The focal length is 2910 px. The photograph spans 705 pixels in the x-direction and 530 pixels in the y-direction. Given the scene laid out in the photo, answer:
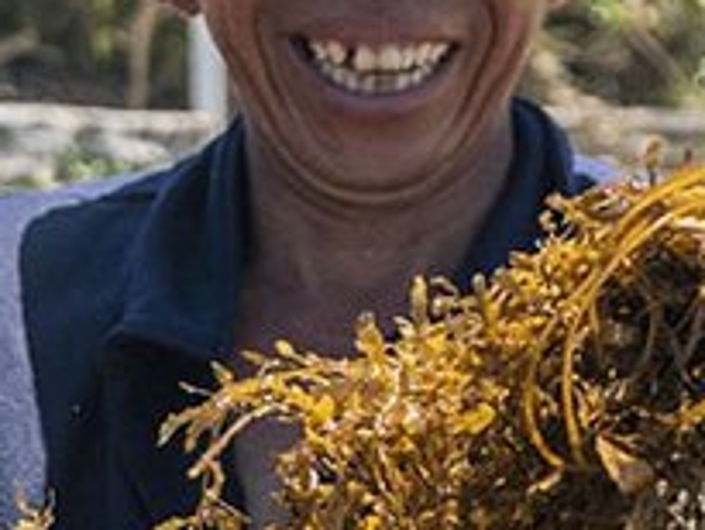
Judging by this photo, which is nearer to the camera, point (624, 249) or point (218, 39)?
point (624, 249)

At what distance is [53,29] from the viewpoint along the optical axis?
18018 mm

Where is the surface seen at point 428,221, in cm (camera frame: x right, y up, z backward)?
(5, 3, -178)

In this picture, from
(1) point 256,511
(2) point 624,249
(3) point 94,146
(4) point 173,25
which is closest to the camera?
(2) point 624,249

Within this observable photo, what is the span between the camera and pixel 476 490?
1323 mm

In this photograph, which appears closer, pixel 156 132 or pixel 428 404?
pixel 428 404

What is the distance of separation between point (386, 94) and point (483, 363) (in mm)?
440

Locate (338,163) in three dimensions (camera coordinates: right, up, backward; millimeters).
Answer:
(-8, 61, -1747)

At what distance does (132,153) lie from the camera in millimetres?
12599

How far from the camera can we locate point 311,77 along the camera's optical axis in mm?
1745

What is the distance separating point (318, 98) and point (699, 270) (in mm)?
494

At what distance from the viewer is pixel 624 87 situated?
2079cm

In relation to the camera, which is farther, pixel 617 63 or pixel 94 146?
pixel 617 63

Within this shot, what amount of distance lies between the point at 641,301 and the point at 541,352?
50mm

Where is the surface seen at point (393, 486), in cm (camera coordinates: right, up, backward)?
(2, -10, -133)

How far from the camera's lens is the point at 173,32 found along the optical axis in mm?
17822

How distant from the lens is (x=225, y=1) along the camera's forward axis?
68.9 inches

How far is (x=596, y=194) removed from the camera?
136 centimetres

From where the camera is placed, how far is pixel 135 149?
12692 millimetres

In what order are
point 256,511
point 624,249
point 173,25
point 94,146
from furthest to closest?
point 173,25 > point 94,146 > point 256,511 > point 624,249

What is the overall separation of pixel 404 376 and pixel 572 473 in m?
0.09

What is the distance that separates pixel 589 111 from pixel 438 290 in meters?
17.1

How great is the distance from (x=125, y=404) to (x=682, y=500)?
0.51 meters
